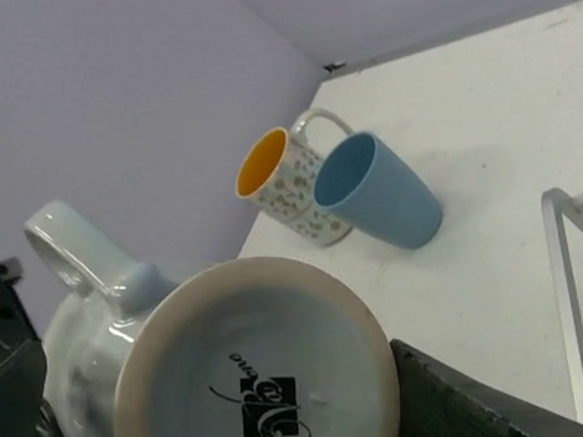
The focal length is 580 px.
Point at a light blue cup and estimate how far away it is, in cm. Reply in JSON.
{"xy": [366, 185], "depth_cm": 47.7}
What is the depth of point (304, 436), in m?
0.125
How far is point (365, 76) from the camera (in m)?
0.766
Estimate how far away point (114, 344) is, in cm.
15.2
